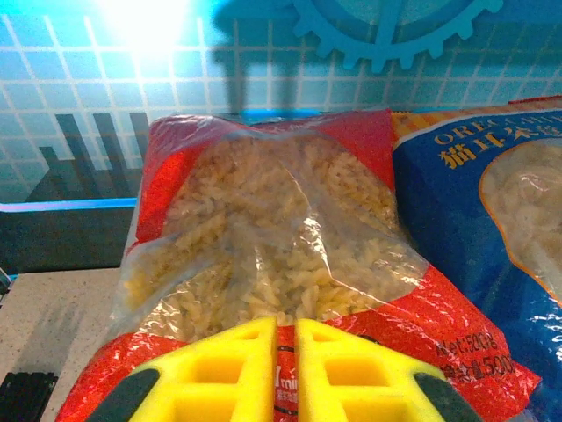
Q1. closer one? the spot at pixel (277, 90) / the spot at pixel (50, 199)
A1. the spot at pixel (277, 90)

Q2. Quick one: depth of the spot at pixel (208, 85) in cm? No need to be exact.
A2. around 40 cm

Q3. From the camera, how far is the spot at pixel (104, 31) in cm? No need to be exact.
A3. around 35 cm

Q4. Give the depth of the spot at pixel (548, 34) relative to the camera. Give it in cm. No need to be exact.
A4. around 40 cm

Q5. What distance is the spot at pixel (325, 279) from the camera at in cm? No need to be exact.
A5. around 14 cm

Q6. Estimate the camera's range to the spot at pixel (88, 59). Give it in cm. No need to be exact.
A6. around 37 cm

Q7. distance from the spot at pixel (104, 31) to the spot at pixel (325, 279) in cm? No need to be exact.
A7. around 36 cm

